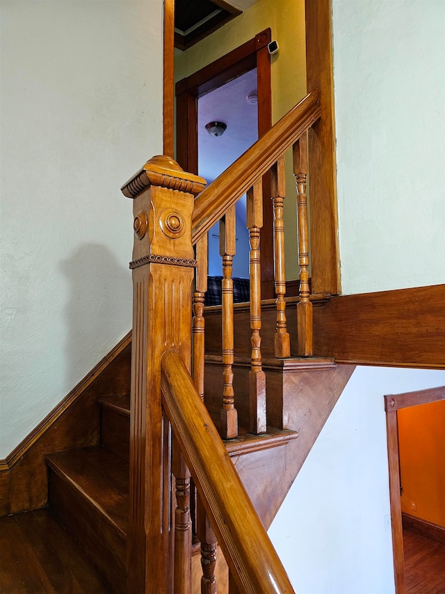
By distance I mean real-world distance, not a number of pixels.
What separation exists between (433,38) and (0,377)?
5.99ft

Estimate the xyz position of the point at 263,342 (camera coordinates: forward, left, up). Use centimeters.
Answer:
(155, -15, -17)

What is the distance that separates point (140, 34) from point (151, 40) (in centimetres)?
7

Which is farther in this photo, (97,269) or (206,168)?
(206,168)

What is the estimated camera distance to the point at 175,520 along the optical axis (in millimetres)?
890

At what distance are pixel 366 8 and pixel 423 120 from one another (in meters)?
0.50

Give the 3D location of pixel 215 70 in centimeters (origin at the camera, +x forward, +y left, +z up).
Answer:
(321, 5, 174)

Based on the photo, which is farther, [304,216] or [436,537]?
[436,537]

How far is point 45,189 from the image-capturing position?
174cm

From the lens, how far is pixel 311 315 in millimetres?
1411

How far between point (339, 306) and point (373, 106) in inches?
26.2

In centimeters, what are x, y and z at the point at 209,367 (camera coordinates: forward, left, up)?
(156, 5, -26)

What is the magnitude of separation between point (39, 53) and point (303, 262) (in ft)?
4.77

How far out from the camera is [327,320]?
1435 millimetres

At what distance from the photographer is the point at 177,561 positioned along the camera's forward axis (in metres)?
0.87

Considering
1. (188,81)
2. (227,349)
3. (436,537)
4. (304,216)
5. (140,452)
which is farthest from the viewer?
(436,537)

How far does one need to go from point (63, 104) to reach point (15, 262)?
0.74 metres

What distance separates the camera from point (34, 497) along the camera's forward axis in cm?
154

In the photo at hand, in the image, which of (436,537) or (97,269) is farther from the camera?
(436,537)

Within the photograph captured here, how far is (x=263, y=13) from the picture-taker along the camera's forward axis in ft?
9.73

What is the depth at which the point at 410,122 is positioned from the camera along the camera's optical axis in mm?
1262

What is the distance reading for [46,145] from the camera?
1758 millimetres

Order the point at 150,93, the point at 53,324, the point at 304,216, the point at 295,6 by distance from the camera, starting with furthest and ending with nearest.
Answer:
1. the point at 295,6
2. the point at 150,93
3. the point at 53,324
4. the point at 304,216
